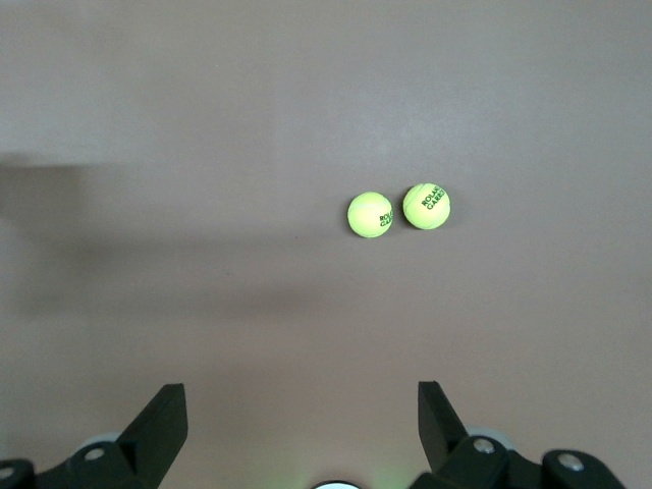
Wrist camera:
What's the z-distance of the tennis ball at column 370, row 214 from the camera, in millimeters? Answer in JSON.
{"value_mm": 571}
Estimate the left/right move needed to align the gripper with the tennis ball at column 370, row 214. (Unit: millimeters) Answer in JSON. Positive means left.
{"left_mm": -75}
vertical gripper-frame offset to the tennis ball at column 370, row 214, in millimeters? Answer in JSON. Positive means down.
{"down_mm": -58}
